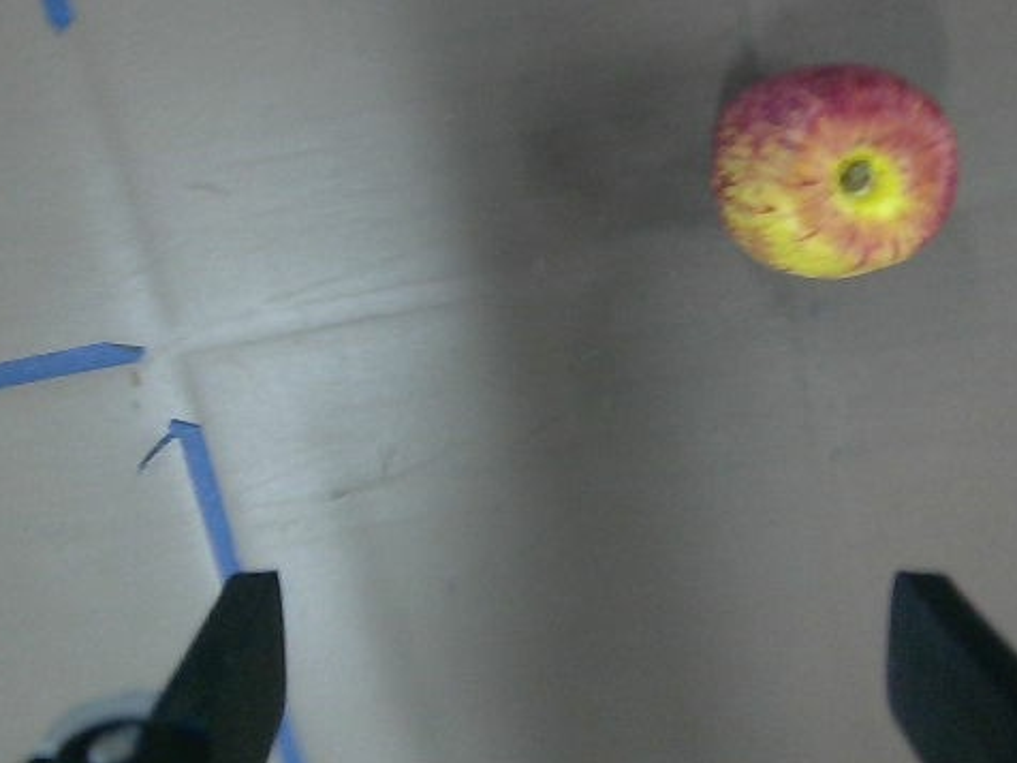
object width the apple at pixel (836, 159) = 2.7 in
